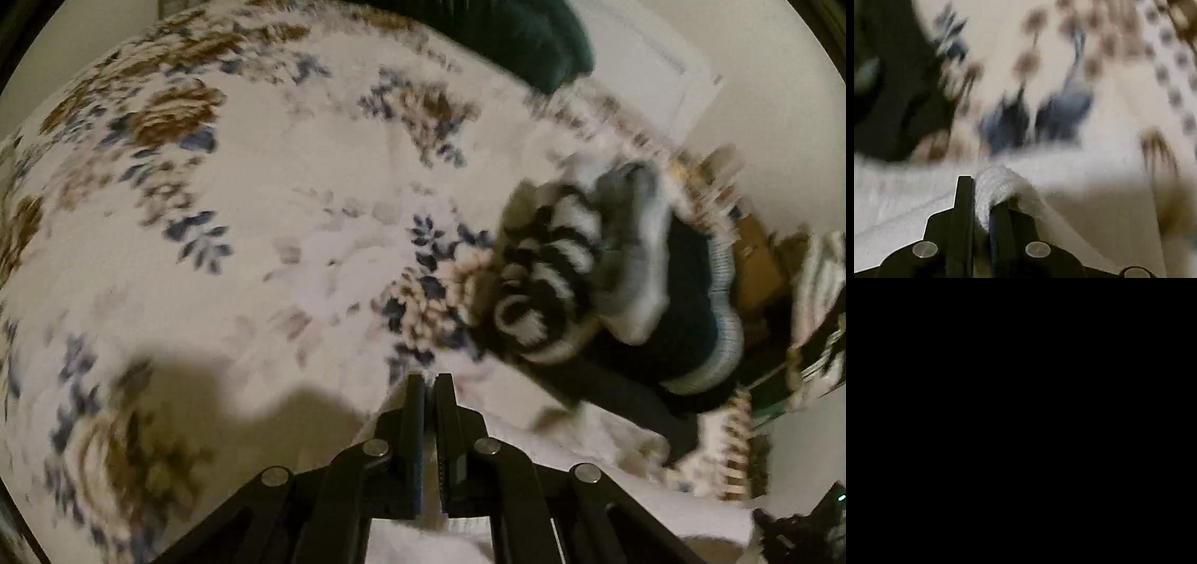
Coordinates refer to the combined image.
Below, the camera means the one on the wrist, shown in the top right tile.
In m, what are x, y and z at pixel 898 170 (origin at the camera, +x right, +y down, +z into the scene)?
(-0.148, 0.040, 0.356)

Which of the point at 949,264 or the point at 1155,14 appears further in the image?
the point at 1155,14

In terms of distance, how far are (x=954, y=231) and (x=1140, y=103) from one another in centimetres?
20.0

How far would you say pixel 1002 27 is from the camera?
0.996ft

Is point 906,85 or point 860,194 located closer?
point 906,85

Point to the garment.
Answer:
[878, 219]

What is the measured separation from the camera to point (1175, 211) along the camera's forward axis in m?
0.233

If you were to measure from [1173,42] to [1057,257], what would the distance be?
0.706 feet

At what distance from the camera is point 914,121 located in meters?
0.315

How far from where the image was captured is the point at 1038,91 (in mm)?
284

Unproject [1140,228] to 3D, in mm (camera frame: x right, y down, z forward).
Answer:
(95, 74, 245)

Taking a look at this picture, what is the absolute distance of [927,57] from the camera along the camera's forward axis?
1.053 ft

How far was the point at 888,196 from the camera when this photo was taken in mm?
369

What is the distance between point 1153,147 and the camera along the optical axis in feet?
0.792

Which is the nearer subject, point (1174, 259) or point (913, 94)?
point (1174, 259)

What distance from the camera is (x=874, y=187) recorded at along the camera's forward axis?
38.0cm

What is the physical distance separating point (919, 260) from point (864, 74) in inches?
11.00

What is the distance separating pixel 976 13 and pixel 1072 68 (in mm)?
128
